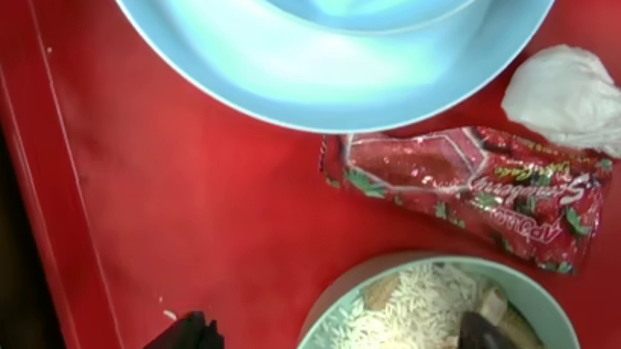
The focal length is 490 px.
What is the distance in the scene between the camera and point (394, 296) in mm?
219

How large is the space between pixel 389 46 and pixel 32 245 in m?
0.161

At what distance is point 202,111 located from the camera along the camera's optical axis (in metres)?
0.203

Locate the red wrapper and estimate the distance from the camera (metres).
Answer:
(474,193), 0.214 metres

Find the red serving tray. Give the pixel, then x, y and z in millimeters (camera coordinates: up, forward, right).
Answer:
(155, 193), at (-8, 206, -63)

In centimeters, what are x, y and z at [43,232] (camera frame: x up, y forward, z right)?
(-2.2, 19.2, -10.1)

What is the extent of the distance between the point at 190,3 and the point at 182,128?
0.049 meters

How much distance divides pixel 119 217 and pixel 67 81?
0.189 feet

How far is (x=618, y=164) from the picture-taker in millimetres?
223

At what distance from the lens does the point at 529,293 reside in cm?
20.4

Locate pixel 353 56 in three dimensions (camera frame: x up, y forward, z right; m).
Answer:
(0.047, 0.197, 0.017)

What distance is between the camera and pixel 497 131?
207 mm

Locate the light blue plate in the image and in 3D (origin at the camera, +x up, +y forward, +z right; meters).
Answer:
(305,81), at (0.037, 0.196, -0.002)

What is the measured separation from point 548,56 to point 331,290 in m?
0.131

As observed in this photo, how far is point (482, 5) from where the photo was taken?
0.637 ft

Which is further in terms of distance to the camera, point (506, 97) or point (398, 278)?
point (398, 278)

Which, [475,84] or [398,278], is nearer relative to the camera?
[475,84]

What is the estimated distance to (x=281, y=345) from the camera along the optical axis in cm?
22.3

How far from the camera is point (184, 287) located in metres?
0.214
